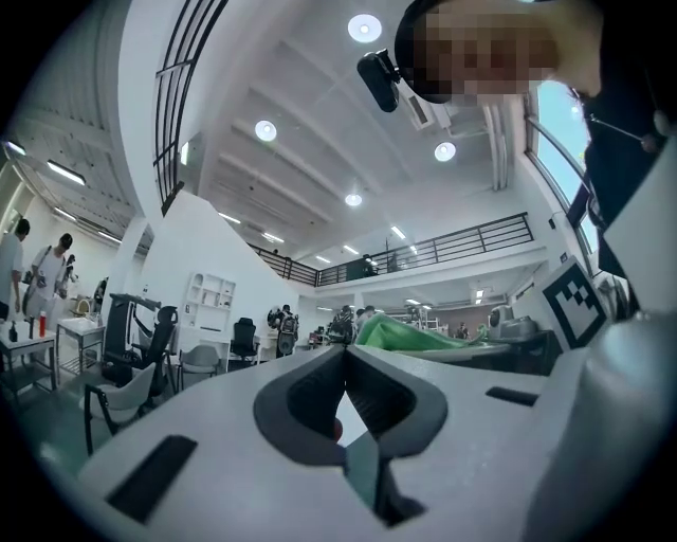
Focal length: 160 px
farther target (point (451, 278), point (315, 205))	point (315, 205)
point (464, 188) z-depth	384 cm
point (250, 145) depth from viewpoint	384 cm
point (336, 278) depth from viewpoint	614 cm
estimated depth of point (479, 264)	292 cm
